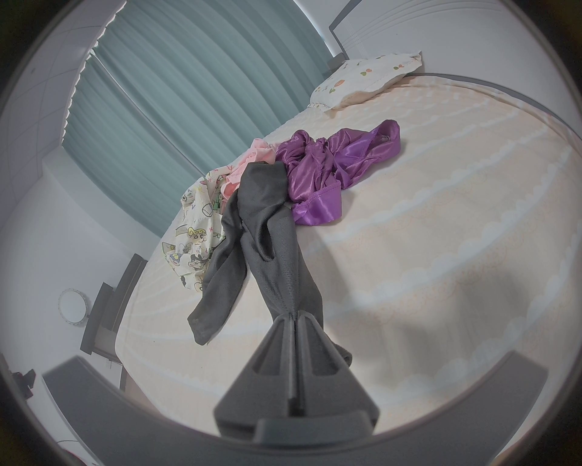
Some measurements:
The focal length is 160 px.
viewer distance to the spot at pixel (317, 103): 73 cm
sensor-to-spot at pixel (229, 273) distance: 21 cm
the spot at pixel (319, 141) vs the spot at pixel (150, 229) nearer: the spot at pixel (319, 141)
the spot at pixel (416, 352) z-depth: 7 cm
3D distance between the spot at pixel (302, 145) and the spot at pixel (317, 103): 73 cm
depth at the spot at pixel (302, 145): 27 cm
